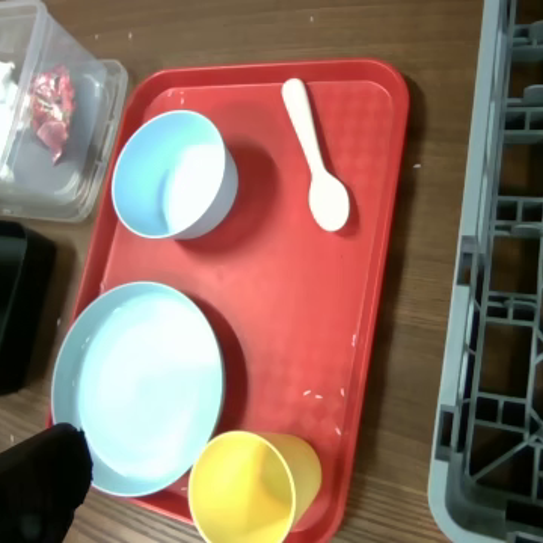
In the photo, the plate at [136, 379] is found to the left of the gripper.
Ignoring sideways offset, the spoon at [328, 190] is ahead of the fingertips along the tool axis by 0.332 meters.
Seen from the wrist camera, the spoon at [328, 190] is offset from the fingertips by 0.009 meters right.
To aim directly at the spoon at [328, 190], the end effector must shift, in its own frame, down.
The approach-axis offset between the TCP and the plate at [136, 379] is 0.292 meters.
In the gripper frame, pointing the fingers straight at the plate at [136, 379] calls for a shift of 0.165 meters left and 0.205 meters down.
